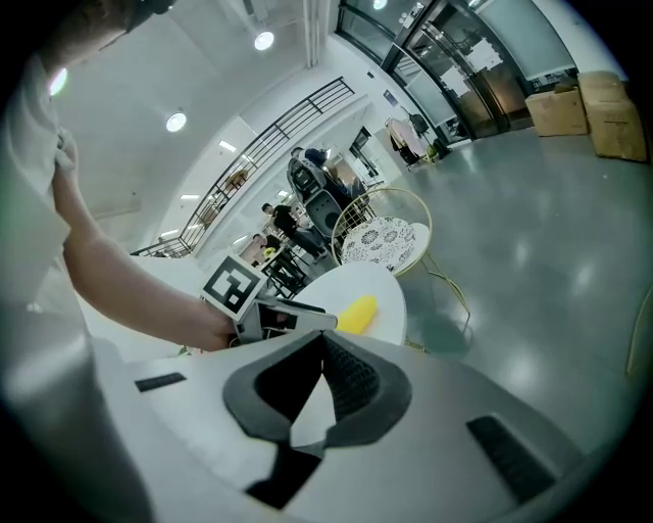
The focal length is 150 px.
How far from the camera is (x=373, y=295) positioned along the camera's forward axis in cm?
30.3

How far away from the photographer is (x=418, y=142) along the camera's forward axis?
9.134 ft

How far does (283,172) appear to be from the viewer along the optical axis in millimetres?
3976

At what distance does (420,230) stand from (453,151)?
376.0 centimetres

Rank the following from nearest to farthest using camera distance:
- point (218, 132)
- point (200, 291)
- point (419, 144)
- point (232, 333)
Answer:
point (200, 291) < point (232, 333) < point (419, 144) < point (218, 132)

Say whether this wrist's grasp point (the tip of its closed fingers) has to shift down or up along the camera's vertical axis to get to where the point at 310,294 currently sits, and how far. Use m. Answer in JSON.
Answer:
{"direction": "down", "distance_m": 0.076}

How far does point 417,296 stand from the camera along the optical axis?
37.91 inches

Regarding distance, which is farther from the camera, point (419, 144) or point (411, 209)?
point (419, 144)

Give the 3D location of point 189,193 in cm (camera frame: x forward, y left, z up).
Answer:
(384.6, 444.2, 212.2)

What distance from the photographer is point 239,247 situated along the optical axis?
183.30 inches

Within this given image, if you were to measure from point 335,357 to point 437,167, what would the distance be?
3.857 m

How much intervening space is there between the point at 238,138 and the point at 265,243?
12.536 ft

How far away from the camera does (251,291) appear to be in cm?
17.0

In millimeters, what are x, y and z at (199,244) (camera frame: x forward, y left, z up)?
(4152, 4047, 445)

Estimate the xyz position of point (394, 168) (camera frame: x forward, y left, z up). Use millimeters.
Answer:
(4046, -2091, 2735)

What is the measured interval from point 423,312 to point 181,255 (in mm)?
6140

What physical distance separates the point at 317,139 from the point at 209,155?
3.335 metres

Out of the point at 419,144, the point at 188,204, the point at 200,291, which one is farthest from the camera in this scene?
the point at 188,204

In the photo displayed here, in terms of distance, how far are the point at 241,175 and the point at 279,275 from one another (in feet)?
11.584

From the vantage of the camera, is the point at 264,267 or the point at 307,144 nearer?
the point at 264,267

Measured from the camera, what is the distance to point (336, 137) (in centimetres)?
397.4

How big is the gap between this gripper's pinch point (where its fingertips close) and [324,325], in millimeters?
110

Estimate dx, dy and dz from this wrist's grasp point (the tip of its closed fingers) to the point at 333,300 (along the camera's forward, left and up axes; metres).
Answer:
(0.309, -0.029, -0.064)

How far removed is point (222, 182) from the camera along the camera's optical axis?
13.113 feet

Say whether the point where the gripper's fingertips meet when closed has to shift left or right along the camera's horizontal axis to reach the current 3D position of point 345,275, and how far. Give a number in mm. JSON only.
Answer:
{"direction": "right", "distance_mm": 69}

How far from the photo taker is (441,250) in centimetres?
116.3

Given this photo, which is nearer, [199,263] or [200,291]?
[200,291]
